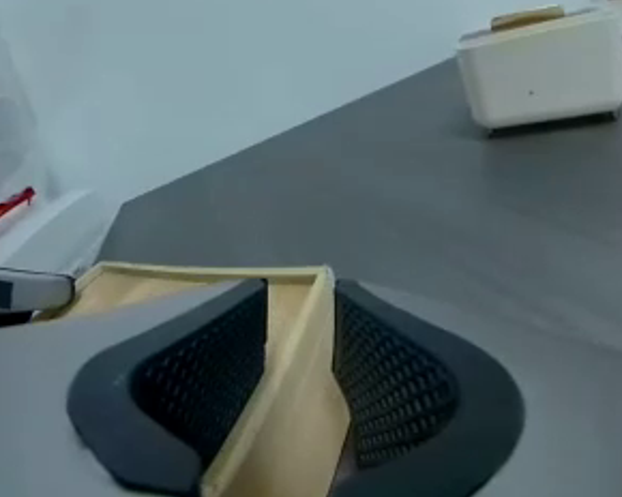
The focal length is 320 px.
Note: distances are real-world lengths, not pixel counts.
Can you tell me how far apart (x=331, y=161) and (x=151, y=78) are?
48.3cm

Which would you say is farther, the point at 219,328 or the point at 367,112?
the point at 367,112

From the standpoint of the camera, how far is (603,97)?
0.277 meters

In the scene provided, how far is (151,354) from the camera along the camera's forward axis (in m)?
0.071

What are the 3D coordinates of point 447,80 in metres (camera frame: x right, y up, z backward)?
(0.343, 0.391, -0.679)

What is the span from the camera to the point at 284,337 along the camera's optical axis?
16.6cm

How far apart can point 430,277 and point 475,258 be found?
3.9 centimetres

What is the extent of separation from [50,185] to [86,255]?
275 millimetres

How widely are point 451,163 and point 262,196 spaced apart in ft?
0.929

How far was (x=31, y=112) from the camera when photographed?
55.4 cm

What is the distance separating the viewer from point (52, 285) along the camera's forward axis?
21.8 cm

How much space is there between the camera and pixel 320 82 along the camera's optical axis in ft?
2.544

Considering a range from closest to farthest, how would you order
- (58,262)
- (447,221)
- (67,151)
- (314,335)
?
1. (314,335)
2. (447,221)
3. (58,262)
4. (67,151)

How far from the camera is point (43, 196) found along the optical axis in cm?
50.4

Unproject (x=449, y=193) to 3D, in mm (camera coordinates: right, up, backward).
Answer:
(148, 52, -330)

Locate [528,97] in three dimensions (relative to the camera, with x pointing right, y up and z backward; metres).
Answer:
(0.270, 0.164, -0.319)

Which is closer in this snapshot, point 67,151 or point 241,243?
point 241,243

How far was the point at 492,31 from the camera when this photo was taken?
0.357 m

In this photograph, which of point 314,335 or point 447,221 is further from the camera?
point 447,221

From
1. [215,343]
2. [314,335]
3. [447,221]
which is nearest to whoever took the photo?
[215,343]

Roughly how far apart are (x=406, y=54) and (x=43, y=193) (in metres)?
0.997

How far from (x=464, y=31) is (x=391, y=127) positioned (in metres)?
0.704

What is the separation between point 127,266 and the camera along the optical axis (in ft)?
0.851
